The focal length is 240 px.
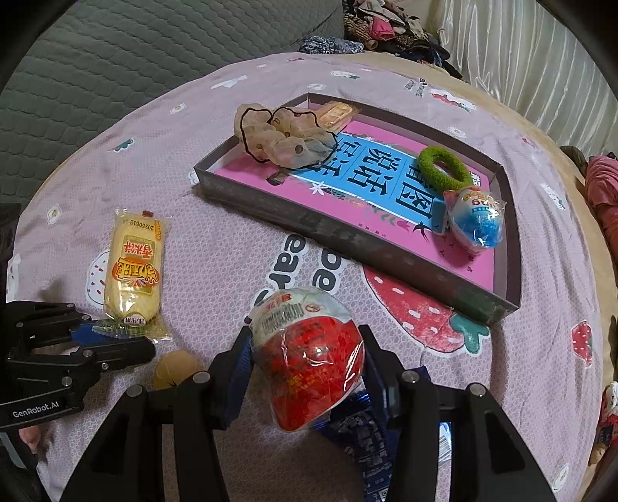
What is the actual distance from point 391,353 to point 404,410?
3.1 centimetres

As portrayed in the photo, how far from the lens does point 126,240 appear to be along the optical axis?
0.141 m

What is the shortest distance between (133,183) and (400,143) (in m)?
0.340

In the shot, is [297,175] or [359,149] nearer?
[297,175]

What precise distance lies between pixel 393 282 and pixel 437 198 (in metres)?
0.118

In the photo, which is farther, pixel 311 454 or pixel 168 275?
pixel 168 275

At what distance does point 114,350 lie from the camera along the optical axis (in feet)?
0.331

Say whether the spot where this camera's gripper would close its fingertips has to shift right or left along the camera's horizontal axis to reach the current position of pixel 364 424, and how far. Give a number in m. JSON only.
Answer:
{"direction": "right", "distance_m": 0.026}

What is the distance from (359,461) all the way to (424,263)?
0.124m

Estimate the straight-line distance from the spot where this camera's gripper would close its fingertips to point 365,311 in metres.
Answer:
0.045

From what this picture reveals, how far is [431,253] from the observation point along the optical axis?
17.5cm

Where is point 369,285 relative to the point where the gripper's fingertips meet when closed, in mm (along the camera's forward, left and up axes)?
(35, -43, 26)

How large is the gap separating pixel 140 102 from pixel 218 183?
0.565 metres

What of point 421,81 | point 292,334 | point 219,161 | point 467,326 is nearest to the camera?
point 292,334

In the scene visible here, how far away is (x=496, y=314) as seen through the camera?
5.32 inches

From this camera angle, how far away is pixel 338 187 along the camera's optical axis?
0.697ft

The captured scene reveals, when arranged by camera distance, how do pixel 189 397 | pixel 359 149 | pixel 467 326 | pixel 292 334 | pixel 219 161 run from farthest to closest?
pixel 359 149 > pixel 219 161 > pixel 467 326 > pixel 292 334 > pixel 189 397

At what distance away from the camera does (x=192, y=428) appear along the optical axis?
52mm

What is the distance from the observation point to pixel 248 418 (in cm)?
11.1

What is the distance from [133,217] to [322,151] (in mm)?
185

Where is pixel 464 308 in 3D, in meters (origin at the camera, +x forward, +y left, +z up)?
(0.150, -0.119, -0.029)

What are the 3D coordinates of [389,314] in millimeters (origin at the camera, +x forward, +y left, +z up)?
(151, -56, -30)

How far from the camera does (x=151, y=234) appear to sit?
15.5cm

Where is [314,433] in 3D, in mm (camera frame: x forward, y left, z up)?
(107, -4, -89)

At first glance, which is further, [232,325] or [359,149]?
[359,149]

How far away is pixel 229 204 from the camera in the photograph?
20.4 centimetres

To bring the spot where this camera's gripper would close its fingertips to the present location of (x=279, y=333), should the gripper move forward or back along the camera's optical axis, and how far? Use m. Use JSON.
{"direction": "back", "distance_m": 0.033}
